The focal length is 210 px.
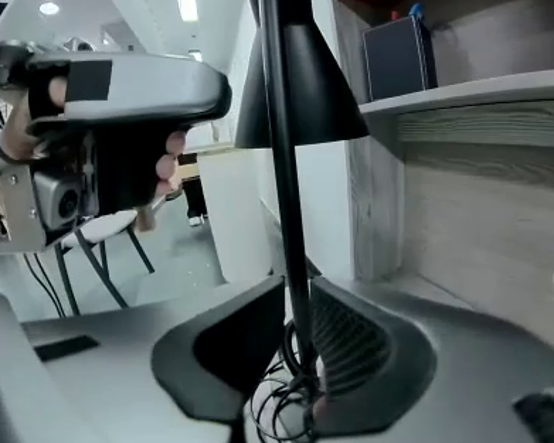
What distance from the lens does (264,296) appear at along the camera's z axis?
96 mm

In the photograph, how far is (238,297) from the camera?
0.297ft

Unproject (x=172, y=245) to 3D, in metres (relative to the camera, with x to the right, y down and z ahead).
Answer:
(-0.863, 0.219, 1.734)

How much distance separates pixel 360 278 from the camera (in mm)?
405

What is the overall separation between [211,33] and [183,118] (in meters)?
3.708

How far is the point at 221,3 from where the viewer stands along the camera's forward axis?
1.753 m

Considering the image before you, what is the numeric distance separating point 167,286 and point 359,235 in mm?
1198

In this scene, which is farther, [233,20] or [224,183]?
[233,20]

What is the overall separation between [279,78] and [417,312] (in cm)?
11.1

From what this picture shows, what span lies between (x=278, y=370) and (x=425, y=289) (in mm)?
303

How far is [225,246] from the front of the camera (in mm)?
1082

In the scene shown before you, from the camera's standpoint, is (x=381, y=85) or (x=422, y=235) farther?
(x=422, y=235)

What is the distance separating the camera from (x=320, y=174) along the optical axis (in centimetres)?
79.9

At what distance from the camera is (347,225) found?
69.5 cm

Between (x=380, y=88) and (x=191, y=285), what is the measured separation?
50.40 inches

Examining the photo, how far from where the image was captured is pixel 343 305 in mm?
83

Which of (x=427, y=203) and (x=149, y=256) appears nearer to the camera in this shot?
(x=427, y=203)

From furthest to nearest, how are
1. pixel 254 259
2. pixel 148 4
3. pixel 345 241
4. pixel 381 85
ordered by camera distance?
pixel 148 4 > pixel 254 259 > pixel 345 241 > pixel 381 85

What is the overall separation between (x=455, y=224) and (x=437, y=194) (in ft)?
0.196

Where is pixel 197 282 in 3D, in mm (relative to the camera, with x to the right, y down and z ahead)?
(-456, 360, 1234)

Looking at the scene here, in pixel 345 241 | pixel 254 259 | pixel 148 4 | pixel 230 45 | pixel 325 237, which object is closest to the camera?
pixel 345 241

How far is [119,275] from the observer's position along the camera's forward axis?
1344mm

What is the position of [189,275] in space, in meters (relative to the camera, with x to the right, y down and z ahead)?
(-0.540, 0.343, 1.314)
